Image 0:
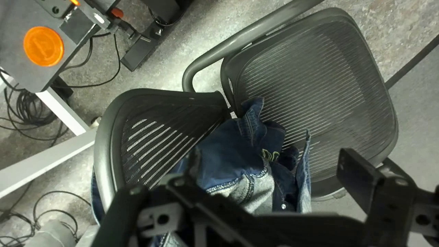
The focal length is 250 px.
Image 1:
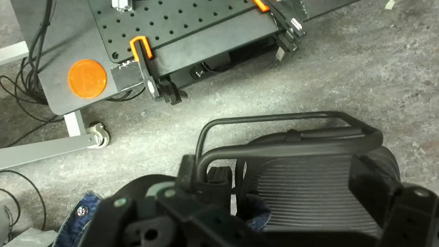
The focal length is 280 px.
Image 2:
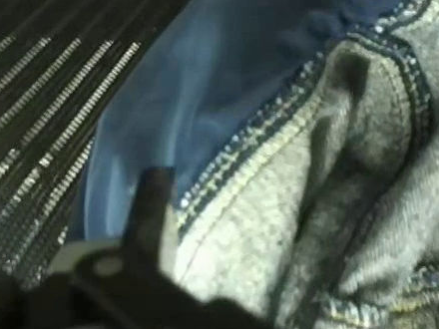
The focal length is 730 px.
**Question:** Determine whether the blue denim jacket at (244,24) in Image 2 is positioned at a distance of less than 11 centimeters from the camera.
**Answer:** No.

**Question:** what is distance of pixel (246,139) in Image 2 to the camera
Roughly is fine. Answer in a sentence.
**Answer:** I'd estimate 20 centimeters.

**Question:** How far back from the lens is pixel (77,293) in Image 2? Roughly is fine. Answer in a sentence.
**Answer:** It's roughly 11 centimeters from the lens.

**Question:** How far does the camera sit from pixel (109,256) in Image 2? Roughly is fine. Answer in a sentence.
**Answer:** The depth is 12 centimeters.

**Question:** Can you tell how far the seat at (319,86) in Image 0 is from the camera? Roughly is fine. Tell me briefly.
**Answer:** 79 centimeters, roughly.

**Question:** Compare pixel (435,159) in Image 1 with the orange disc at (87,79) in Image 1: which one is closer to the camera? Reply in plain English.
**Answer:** The orange disc at (87,79) in Image 1, by the look of it.

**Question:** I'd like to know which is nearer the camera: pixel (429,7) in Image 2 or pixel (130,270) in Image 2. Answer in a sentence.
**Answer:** That's pixel (130,270) in Image 2.

